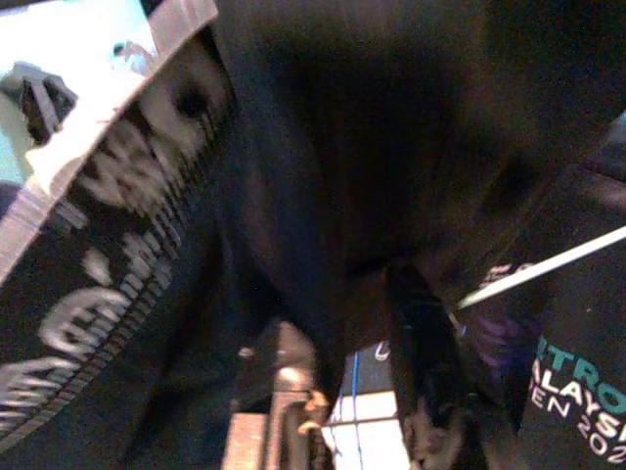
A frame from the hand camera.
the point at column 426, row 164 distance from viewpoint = 3.3 inches
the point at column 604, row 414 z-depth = 12.2 inches
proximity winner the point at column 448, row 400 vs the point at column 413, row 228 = the point at column 448, row 400
